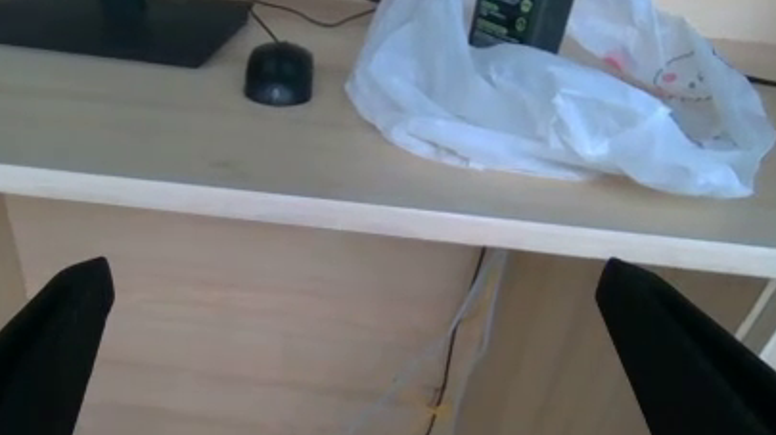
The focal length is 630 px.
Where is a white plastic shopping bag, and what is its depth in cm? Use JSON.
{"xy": [640, 110], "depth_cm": 32.0}
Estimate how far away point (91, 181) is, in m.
0.350
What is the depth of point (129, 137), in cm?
39.2
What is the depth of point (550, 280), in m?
0.691
